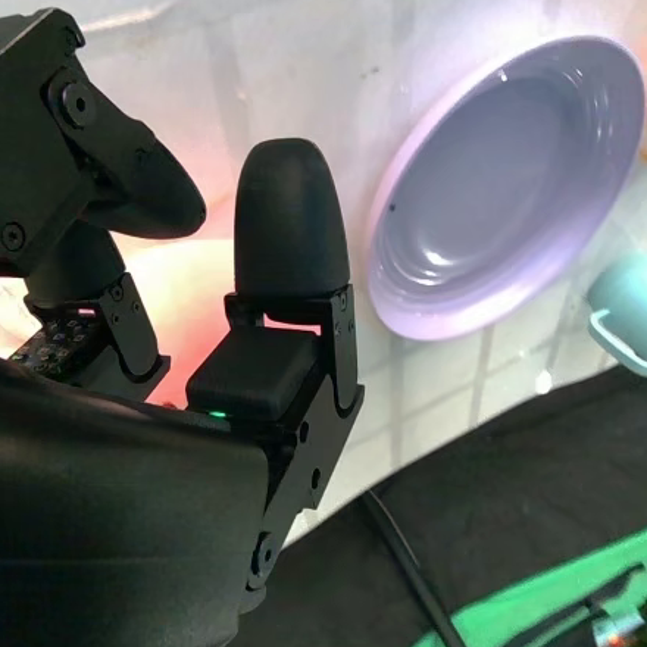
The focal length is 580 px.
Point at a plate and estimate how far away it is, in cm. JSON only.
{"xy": [513, 188], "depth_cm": 36.3}
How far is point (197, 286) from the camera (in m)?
0.302
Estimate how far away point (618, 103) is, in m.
0.323
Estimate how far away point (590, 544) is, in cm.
78.4
